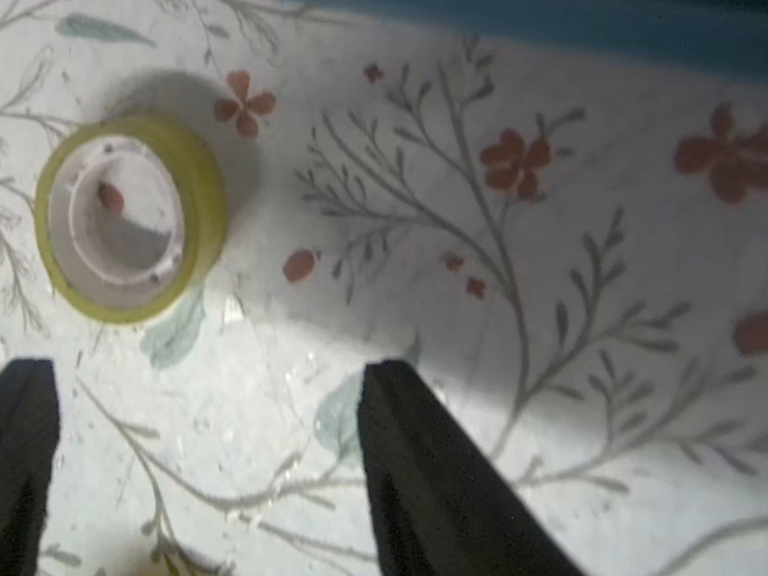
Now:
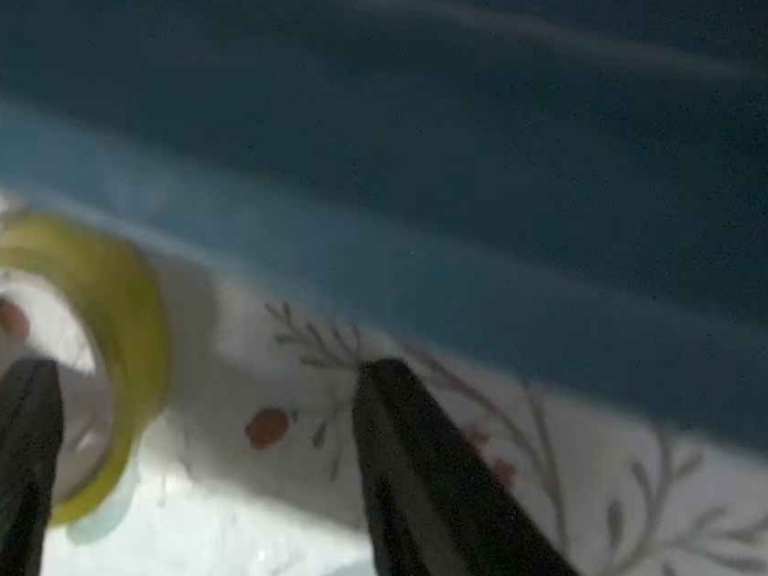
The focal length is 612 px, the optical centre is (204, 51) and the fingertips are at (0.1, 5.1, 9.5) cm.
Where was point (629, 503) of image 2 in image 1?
[571, 304]
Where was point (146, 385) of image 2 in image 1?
[208, 225]
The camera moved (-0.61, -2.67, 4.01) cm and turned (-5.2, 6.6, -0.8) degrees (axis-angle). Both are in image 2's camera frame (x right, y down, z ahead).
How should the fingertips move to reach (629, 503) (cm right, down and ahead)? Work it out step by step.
Same point in image 1: (571, 304)
Lens distortion: small
With the camera's turn undone = (571, 304) rotated by (5.2, -6.6, 0.8) degrees = (469, 233)
Shift in y = 233 - 503 = -270 px
Pixels from centre = 233 - 51 = 182 px
Depth = (focal length * move down - pixels from centre * move ahead) / shift = (612 * (-2.67) - 182 * 4.01) / (-270) = (-1634.04 - 729.82) / (-270) = -2363.86 / (-270) = 8.8 cm
Right of the camera: about 6.1 cm
Down from the camera: about 6.1 cm
From the fingertips = (right, down, depth) - fingertips = (6.1, 6.1, 8.8) - (0.1, 5.1, 9.5) = (6.0, 1.0, -0.7) cm
Between the fingers? no
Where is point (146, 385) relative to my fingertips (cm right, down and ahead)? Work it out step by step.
Same point in image 1: (208, 225)
Lens distortion: small
With the camera's turn undone = (208, 225) rotated by (5.2, -6.6, 0.8) degrees = (136, 167)
Shift in y = 167 - 385 = -218 px
Pixels from centre = 167 - 51 = 116 px
Depth = (focal length * move down - pixels from centre * move ahead) / shift = (612 * (-2.67) - 116 * 4.01) / (-218) = (-1634.04 - 465.16) / (-218) = -2099.2 / (-218) = 9.6 cm
Right of the camera: about -0.9 cm
Down from the camera: about 4.9 cm
From the fingertips = (right, down, depth) - fingertips = (-0.9, 4.9, 9.6) - (0.1, 5.1, 9.5) = (-1.0, -0.2, 0.1) cm
Between the fingers? yes
